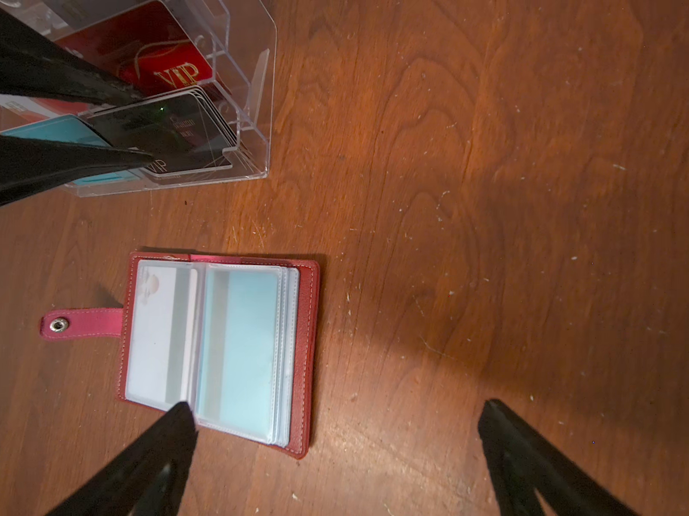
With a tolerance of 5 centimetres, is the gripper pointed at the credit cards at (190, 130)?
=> no
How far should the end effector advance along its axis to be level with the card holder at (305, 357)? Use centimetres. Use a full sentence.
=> Moving straight along its axis, the tool tip reaches the level of the card holder at (305, 357) after 6.2 centimetres.
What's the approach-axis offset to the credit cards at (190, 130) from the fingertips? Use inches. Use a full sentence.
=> The forward offset of the credit cards at (190, 130) from the gripper's fingertips along the approach axis is 4.8 inches.
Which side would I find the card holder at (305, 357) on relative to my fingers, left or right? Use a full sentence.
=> In the photo, the card holder at (305, 357) is found to the left of the gripper.
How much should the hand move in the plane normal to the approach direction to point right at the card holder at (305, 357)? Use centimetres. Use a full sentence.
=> To center the card holder at (305, 357) on the tool axis, the gripper moves 1.7 centimetres left and 3.9 centimetres down.
